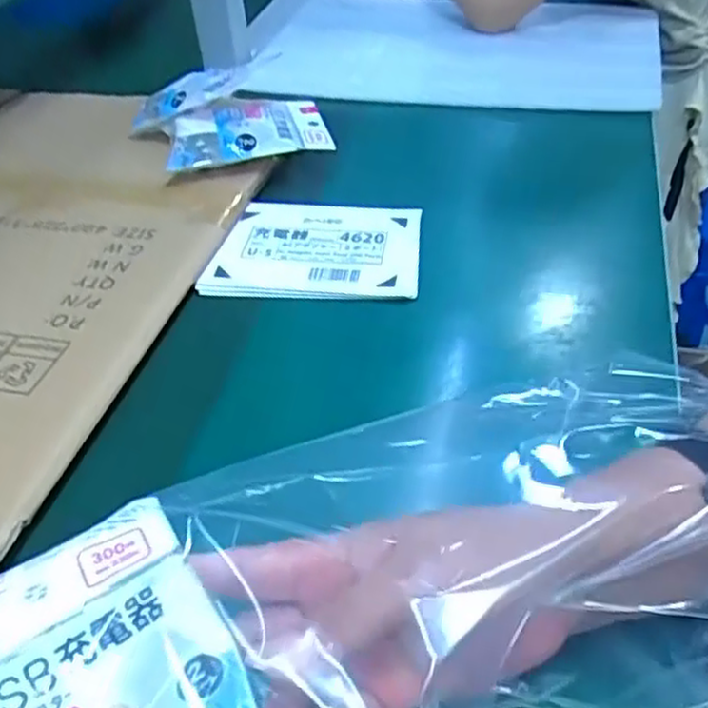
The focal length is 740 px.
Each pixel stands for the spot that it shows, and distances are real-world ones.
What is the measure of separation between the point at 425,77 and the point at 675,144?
37.5cm

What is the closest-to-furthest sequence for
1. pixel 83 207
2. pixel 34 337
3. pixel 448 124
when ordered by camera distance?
pixel 34 337
pixel 83 207
pixel 448 124

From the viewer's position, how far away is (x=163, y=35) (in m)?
1.481

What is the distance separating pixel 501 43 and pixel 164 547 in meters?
0.689

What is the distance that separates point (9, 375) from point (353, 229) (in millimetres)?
259

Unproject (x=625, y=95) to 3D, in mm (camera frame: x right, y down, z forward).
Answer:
(248, -236, 674)

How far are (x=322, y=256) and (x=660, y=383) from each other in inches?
11.15

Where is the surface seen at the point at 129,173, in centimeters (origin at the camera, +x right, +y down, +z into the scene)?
(-19.1, -15.3, 62.7)

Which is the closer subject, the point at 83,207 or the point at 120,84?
the point at 83,207

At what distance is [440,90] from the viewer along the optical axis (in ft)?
2.403

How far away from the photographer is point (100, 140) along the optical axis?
685mm

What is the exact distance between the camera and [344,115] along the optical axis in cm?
75.3

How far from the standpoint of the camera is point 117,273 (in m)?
0.509

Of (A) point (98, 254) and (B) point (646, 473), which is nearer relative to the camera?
(B) point (646, 473)

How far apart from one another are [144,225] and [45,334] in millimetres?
128

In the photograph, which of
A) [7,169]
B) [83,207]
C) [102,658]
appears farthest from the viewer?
[7,169]

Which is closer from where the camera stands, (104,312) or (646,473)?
(646,473)

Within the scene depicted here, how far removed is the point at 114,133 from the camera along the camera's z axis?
691 millimetres

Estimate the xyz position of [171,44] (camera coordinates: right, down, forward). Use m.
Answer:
(-0.369, -0.627, 1.494)

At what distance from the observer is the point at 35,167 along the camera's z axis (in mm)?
651

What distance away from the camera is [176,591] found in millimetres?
260

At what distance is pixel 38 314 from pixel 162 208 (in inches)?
5.47

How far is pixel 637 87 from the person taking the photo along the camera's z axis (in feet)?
2.241
